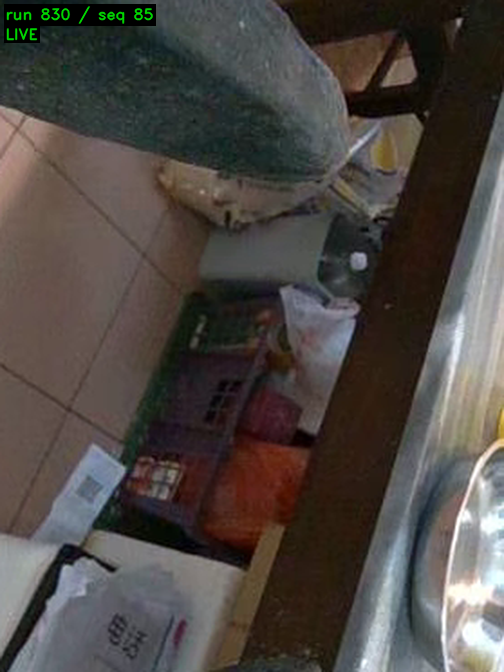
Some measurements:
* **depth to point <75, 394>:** 112.8cm
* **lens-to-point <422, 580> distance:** 39.6cm
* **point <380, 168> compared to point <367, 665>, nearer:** point <367, 665>
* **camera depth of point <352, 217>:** 119.4cm
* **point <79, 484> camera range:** 113.0cm
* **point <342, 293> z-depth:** 117.8cm
